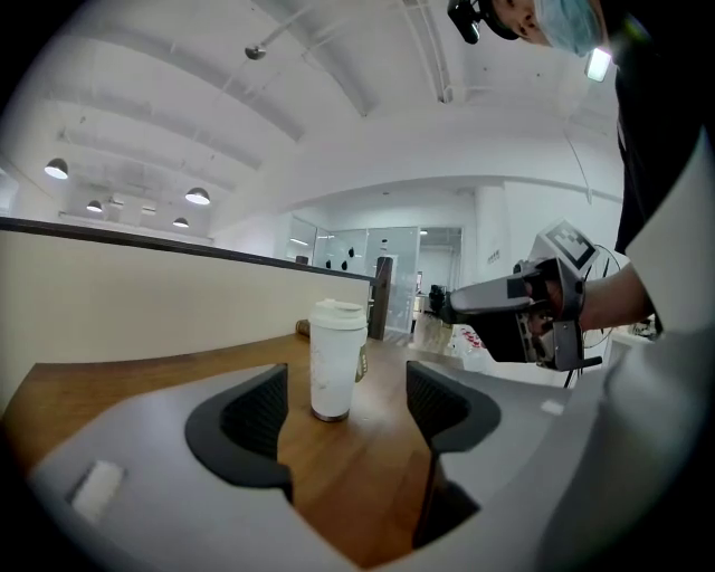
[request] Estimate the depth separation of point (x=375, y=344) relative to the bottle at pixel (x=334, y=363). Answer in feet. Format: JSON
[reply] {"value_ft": 1.3}
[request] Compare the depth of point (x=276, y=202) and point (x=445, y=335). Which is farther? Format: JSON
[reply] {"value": "point (x=445, y=335)"}
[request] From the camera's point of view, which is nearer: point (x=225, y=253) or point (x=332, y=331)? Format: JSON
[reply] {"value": "point (x=332, y=331)"}
